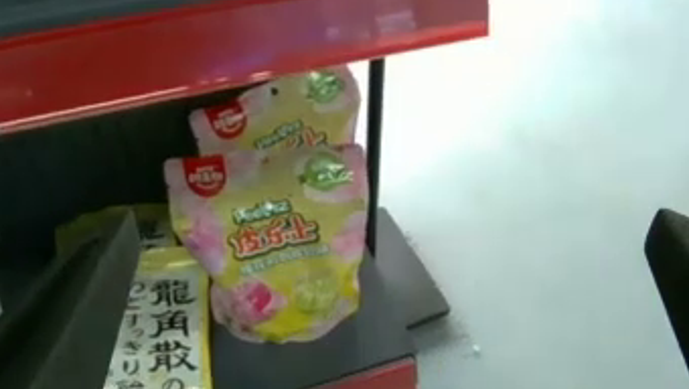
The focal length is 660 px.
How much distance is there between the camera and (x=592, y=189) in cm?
152.6

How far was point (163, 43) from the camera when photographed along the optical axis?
1.015 ft

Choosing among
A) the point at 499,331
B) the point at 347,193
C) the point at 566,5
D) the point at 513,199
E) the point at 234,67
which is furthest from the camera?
the point at 566,5

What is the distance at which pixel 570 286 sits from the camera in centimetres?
133.2

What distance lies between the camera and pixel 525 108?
5.543ft

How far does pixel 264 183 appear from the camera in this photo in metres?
0.574

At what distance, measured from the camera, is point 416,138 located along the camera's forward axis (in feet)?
5.280

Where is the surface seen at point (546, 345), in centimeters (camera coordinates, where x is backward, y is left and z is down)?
(-123.8, -38.2, 28.7)

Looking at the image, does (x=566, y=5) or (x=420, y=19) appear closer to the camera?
(x=420, y=19)

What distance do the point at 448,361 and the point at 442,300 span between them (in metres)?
0.129

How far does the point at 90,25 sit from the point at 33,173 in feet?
1.546

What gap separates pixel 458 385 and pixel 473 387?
1.01 inches

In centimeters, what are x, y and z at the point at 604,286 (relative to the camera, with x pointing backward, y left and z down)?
(-133.4, -52.8, 18.8)

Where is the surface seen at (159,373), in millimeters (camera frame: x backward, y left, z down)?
(-613, 176, 170)

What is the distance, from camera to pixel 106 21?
30.0cm

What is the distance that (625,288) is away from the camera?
133.2cm

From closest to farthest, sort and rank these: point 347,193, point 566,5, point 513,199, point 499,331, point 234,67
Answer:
point 234,67 → point 347,193 → point 499,331 → point 513,199 → point 566,5

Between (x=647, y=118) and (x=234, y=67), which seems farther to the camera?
(x=647, y=118)

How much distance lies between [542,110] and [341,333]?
46.71 inches

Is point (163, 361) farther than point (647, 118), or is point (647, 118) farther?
point (647, 118)

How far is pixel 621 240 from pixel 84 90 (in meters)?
1.339

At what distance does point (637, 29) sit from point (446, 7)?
177.9 centimetres

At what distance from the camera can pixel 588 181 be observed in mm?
1544
